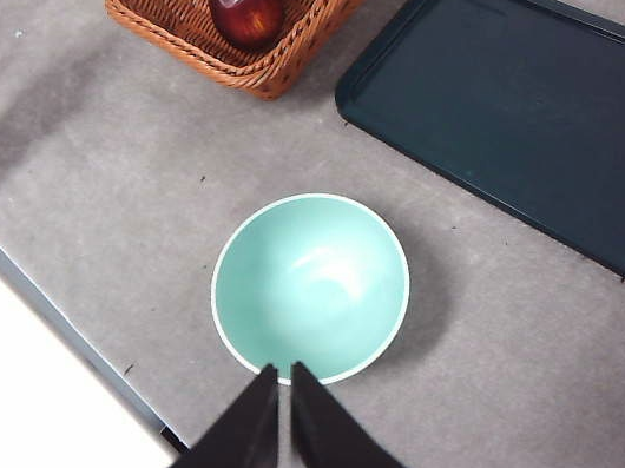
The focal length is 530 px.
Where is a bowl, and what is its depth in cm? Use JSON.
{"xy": [310, 278], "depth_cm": 37.4}
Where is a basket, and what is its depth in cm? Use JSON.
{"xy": [163, 6], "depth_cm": 47.8}
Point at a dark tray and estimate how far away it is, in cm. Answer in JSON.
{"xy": [506, 89], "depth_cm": 38.6}
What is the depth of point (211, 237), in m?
0.41
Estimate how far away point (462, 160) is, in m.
0.37
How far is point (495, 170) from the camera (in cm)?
36.6
